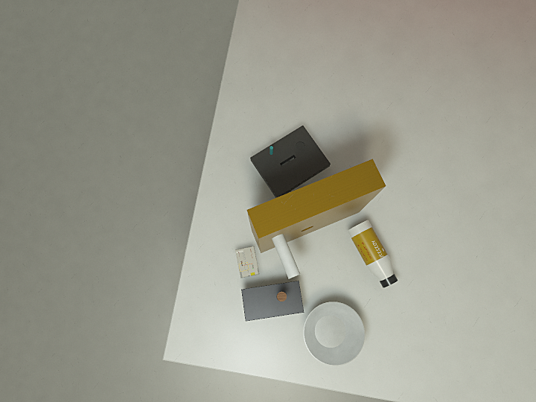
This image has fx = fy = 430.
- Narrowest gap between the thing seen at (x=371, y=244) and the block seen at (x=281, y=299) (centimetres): 12.6 centimetres
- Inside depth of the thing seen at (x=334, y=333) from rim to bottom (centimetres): 4.8 centimetres
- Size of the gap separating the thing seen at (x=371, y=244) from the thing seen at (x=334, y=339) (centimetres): 7.5 centimetres
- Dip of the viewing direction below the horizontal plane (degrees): 77 degrees
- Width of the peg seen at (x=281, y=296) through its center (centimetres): 1.6 centimetres
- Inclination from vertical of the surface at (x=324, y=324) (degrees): 90 degrees
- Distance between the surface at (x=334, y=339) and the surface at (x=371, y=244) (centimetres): 18.3 centimetres
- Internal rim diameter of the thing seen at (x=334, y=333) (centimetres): 10.2 centimetres
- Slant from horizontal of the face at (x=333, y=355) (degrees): 63 degrees
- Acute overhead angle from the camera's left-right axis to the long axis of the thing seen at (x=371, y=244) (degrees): 63 degrees
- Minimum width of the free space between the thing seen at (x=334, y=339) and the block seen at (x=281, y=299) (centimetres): 0.9 centimetres
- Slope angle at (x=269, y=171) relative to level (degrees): 0 degrees
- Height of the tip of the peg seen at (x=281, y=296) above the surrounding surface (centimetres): 4.2 centimetres
